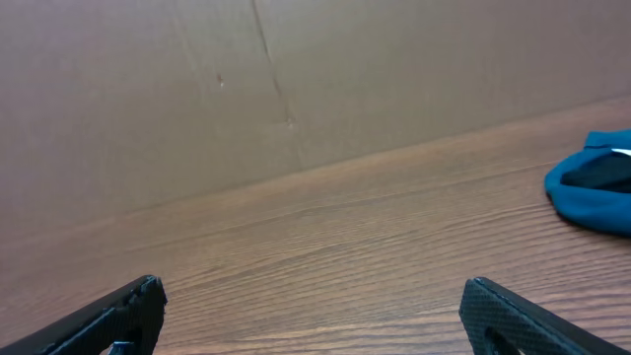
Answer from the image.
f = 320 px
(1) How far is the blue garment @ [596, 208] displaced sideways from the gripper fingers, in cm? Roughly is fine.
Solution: From here, 27 cm right.
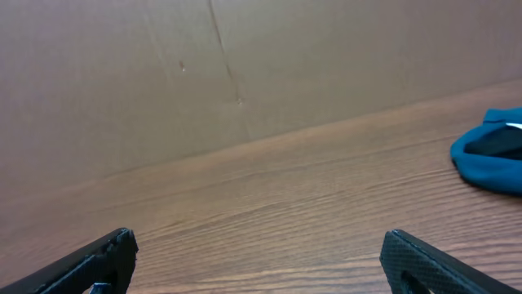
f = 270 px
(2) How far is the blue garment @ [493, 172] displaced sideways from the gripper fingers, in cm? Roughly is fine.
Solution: From here, 27 cm right.
